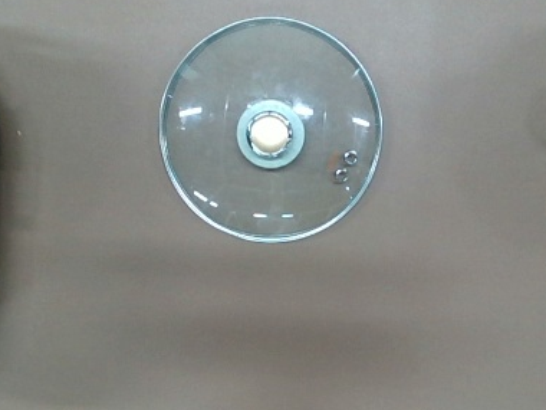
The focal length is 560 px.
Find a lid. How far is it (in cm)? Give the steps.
Position in the image: (216, 138)
Opposite edges: (271, 17), (271, 242)
Apparent size = 242 - 17 = 225 px
True size ≈ 24.0 cm
Distance from the camera = focal length * true size / apparent size = 560 * 24.0 / 225 = 59.7 cm
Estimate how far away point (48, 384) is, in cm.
65.1
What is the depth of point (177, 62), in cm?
59.2
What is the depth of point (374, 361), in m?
0.65
